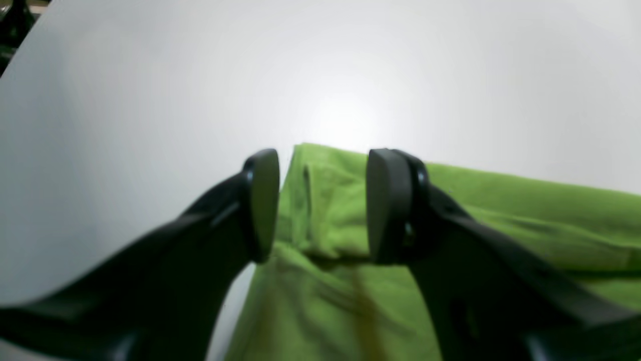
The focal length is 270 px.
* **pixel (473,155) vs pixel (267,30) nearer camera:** Pixel (473,155).
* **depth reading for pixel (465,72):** 23.3 centimetres.
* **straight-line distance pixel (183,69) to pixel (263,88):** 7.0 centimetres.
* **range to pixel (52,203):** 19.2 centimetres.
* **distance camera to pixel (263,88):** 22.4 centimetres.
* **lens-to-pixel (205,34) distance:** 23.7 centimetres.
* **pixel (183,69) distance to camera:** 22.6 centimetres.
